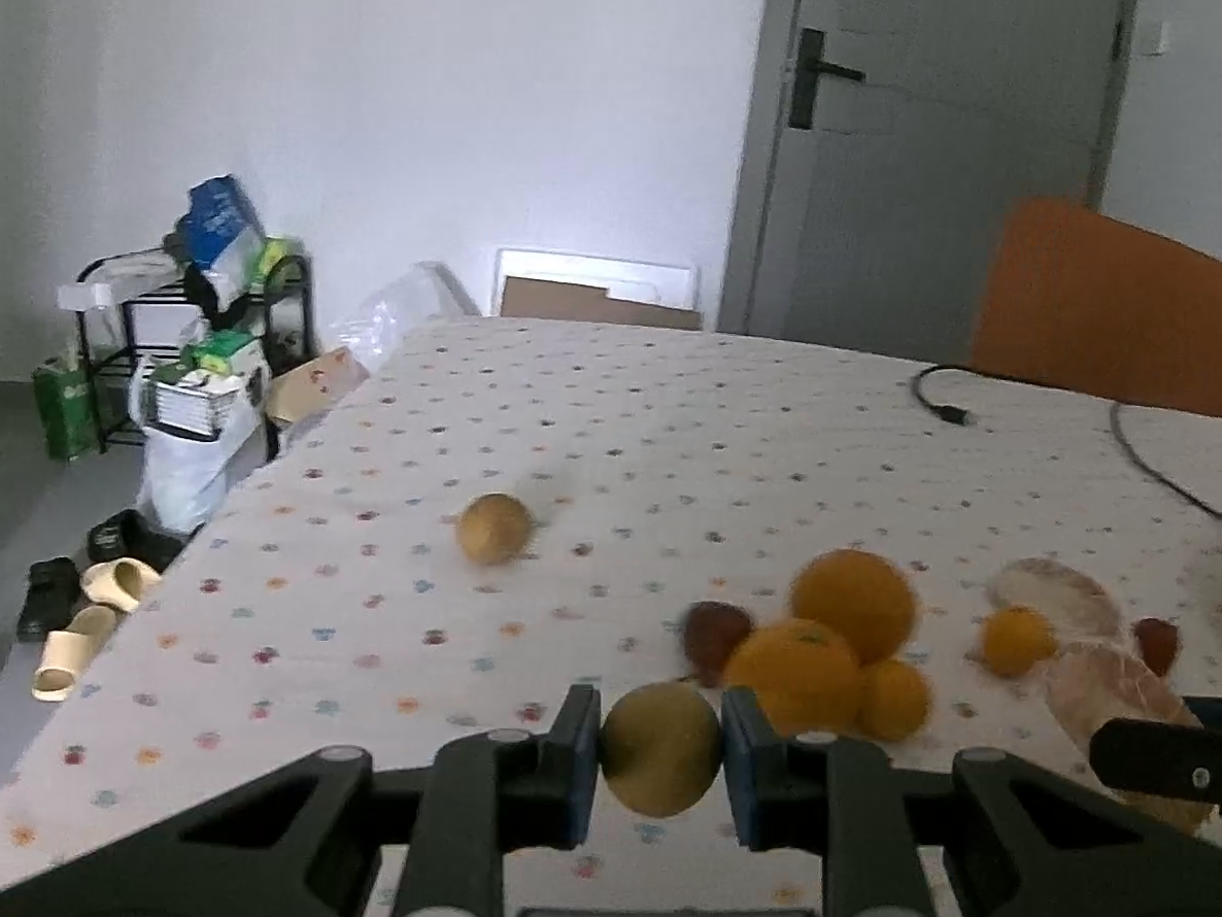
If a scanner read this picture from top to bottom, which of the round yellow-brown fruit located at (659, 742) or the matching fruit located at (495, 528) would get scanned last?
The round yellow-brown fruit
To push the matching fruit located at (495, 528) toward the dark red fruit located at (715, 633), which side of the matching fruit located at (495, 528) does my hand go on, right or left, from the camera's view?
Left
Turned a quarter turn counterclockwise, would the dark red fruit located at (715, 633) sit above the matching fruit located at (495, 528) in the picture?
Yes
